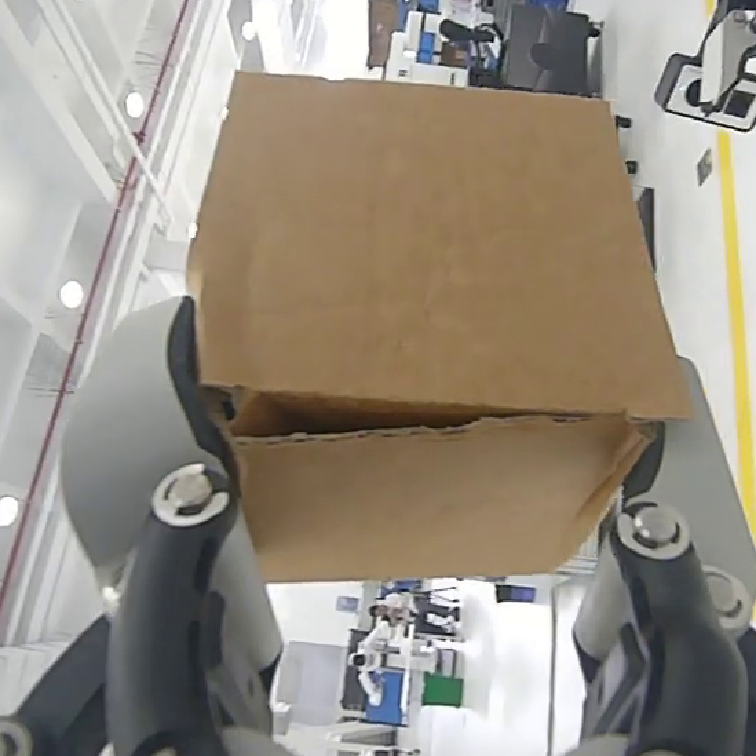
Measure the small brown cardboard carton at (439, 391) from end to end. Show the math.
Actual size ≈ 10.5 cm
Opposite edges: (430, 85), (445, 574)
Size in the image = √((445 - 430)² + (574 - 85)²) = 489 px
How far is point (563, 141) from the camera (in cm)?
12.9
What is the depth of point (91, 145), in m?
7.40
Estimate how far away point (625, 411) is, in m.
0.10
